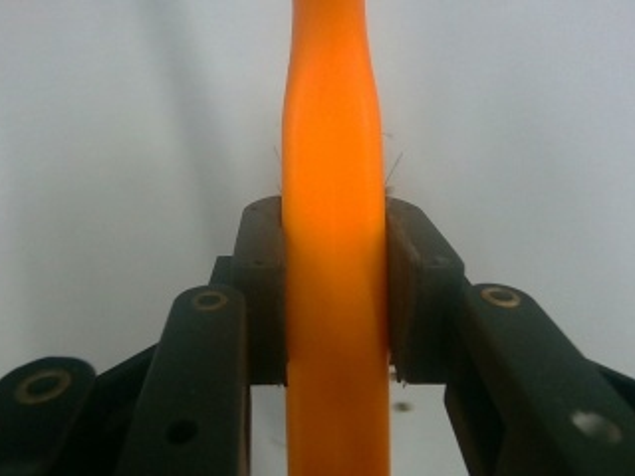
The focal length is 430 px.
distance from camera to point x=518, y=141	222 millimeters
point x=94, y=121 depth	195 millimeters
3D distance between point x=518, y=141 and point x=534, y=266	63 millimeters
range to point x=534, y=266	213 millimeters
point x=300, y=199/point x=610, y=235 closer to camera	point x=300, y=199
